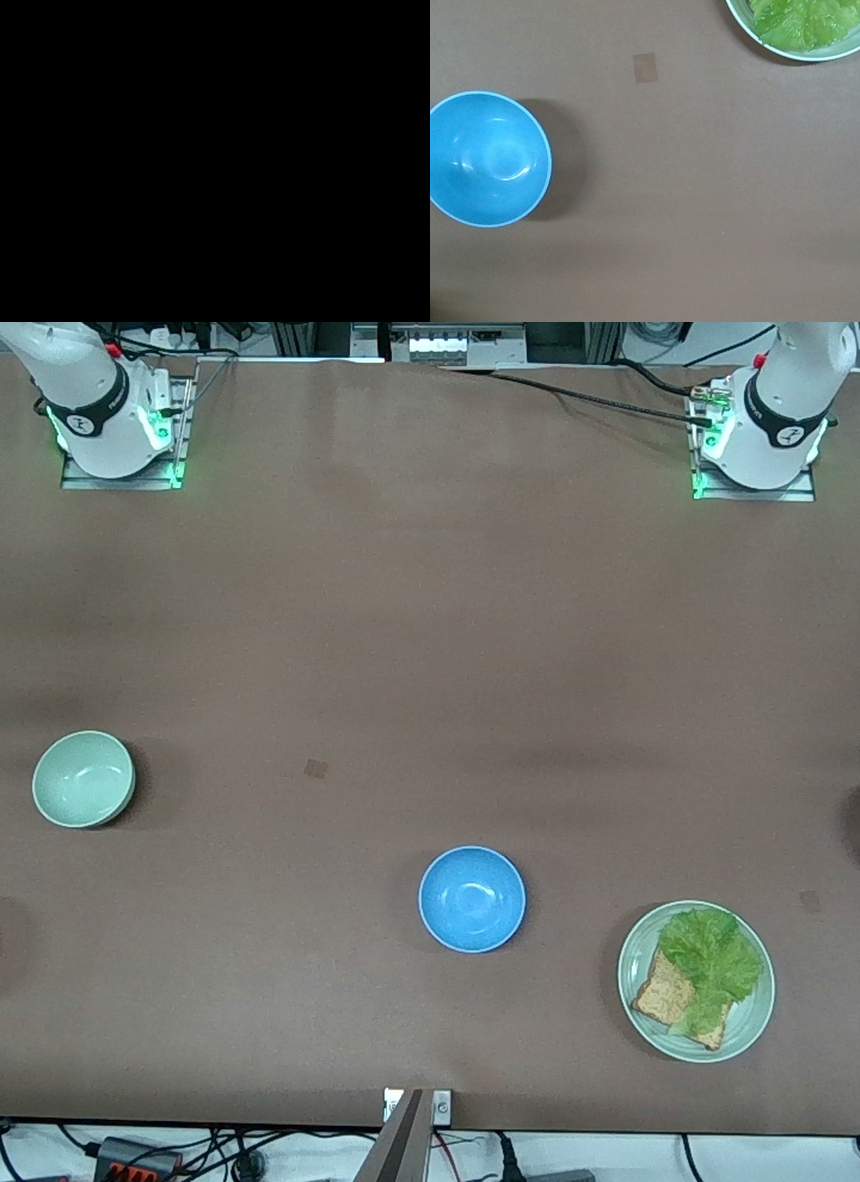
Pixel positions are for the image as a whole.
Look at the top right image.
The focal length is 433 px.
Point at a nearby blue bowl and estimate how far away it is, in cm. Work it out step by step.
Location: (482, 158)
Opposite edges: (482, 91), (482, 226)
Size in pixels = 226 - 91 = 135 px
Real size ≈ 13.3 cm
Depth = focal length * real size / size in pixels = 433 * 13.3 / 135 = 42.7 cm
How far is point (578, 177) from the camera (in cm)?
48.0
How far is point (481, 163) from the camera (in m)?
0.47
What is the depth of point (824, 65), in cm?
45.9
